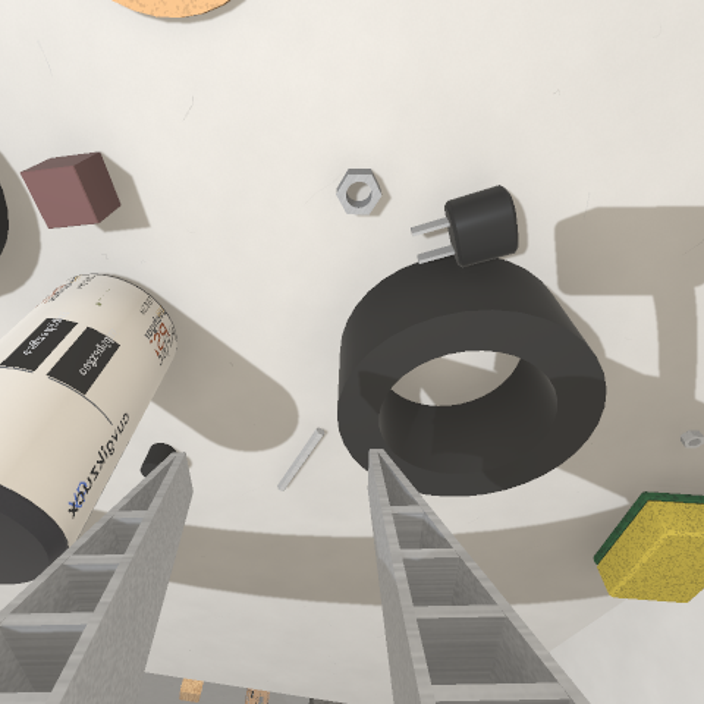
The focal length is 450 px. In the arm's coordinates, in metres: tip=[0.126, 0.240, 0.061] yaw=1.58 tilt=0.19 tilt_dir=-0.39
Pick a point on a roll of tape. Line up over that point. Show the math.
Roll of tape: at (484, 426)
Going straight down, the gripper lands at: (316, 246)
Gap right in the picture ≈ 0.089 m
Gap up in the picture ≈ -0.091 m
Picture right, in the arm's axes = (cos(yaw), sin(yaw)) = (cos(1.58), sin(1.58)) = (-0.009, 1.000)
Picture up, in the arm's axes = (-sin(yaw), cos(yaw)) = (-1.000, -0.009)
Move = gap right · picture right + gap up · picture up = 0.089 · (-0.009, 1.000) + (-0.091) · (-1.000, -0.009) = (0.090, 0.090) m
New position = tip + move = (0.126, 0.240) + (0.090, 0.090) = (0.216, 0.330) m
Length of the move = √(0.090² + 0.090²) = 0.127 m
Lined up before the move (within 0.02 m)? 0.127 ≥ 0.02, so no
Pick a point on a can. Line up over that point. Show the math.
Can: at (21, 437)
Going straight down, the gripper lands at: (316, 246)
Gap right in the picture ≈ -0.087 m
Gap up in the picture ≈ -0.021 m
Picture right, in the arm's axes = (cos(yaw), sin(yaw)) = (cos(1.58), sin(1.58)) = (-0.009, 1.000)
Picture up, in the arm's axes = (-sin(yaw), cos(yaw)) = (-1.000, -0.009)
Move = gap right · picture right + gap up · picture up = -0.087 · (-0.009, 1.000) + (-0.021) · (-1.000, -0.009) = (0.022, -0.087) m
New position = tip + move = (0.126, 0.240) + (0.022, -0.087) = (0.148, 0.153) m
Length of the move = √(0.022² + (-0.087)²) = 0.090 m
Lined up before the move (within 0.02 m)? 0.090 ≥ 0.02, so no
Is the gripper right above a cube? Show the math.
Cube: at (72, 189)
Going straight down, the gripper lands at: (316, 246)
Gap right in the picture ≈ -0.093 m
Gap up in the picture ≈ 0.032 m
Picture right, in the arm's axes = (cos(yaw), sin(yaw)) = (cos(1.58), sin(1.58)) = (-0.009, 1.000)
Picture up, in the arm's axes = (-sin(yaw), cos(yaw)) = (-1.000, -0.009)
Move = gap right · picture right + gap up · picture up = -0.093 · (-0.009, 1.000) + 0.032 · (-1.000, -0.009) = (-0.031, -0.093) m
New position = tip + move = (0.126, 0.240) + (-0.031, -0.093) = (0.095, 0.147) m
Length of the move = √((-0.031)² + (-0.093)²) = 0.098 m
Lined up (within 0.02 m)? 0.098 ≥ 0.02, so no
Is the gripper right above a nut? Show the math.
Nut: at (364, 204)
Going straight down, the gripper lands at: (316, 246)
Gap right in the picture ≈ 0.020 m
Gap up in the picture ≈ 0.022 m
Picture right, in the arm's axes = (cos(yaw), sin(yaw)) = (cos(1.58), sin(1.58)) = (-0.009, 1.000)
Picture up, in the arm's axes = (-sin(yaw), cos(yaw)) = (-1.000, -0.009)
Move = gap right · picture right + gap up · picture up = 0.020 · (-0.009, 1.000) + 0.022 · (-1.000, -0.009) = (-0.022, 0.020) m
New position = tip + move = (0.126, 0.240) + (-0.022, 0.020) = (0.104, 0.260) m
Length of the move = √((-0.022)² + 0.020²) = 0.030 m
Lined up (within 0.02 m)? 0.030 ≥ 0.02, so no
